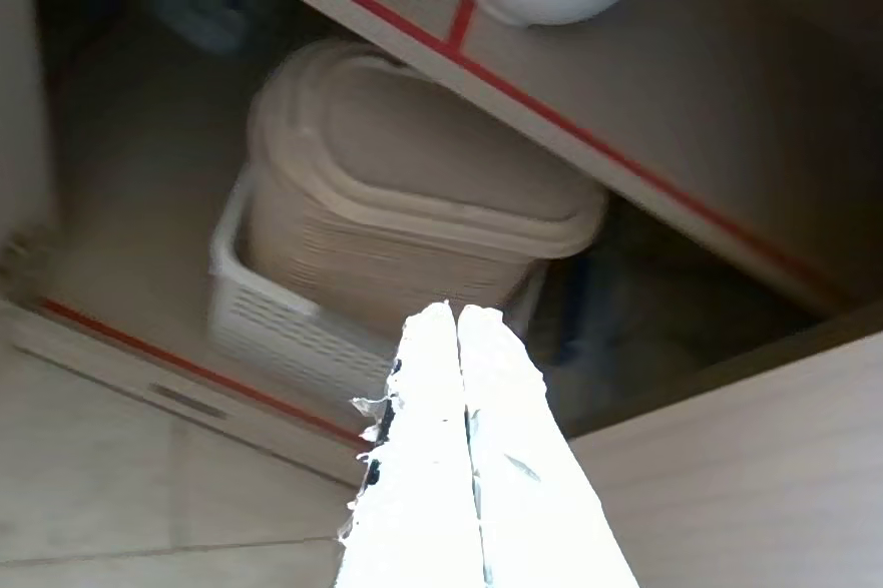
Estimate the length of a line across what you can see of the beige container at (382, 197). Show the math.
Physical size ≈ 22.9 cm
Edges: (251, 123), (524, 278)
Apparent size = √((524 − 251)² + (278 − 123)²) = 314 px
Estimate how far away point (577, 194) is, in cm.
46.2
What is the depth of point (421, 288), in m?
0.51
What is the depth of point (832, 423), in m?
0.31
